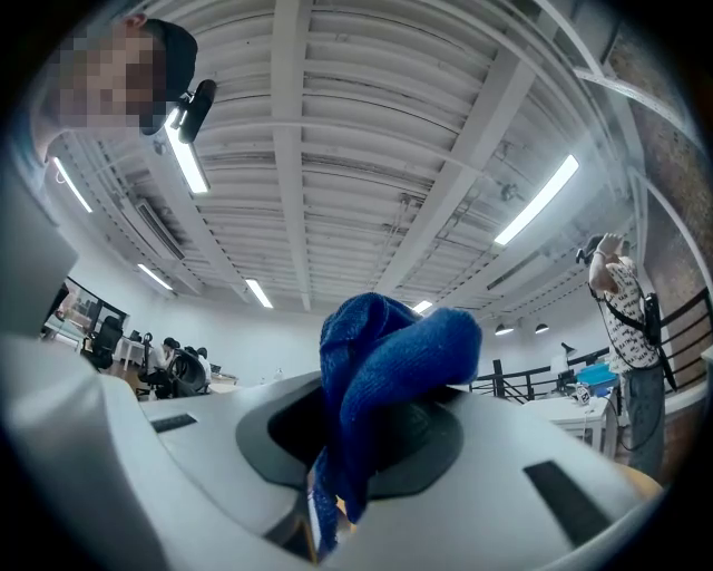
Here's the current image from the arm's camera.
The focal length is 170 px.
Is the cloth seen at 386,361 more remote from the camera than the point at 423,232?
no
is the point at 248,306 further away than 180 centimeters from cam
yes
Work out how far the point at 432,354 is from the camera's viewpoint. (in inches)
2.7 inches
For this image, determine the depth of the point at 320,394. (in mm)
78 millimeters
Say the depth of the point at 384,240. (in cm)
235.0 centimeters
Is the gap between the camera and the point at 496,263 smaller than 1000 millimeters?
no
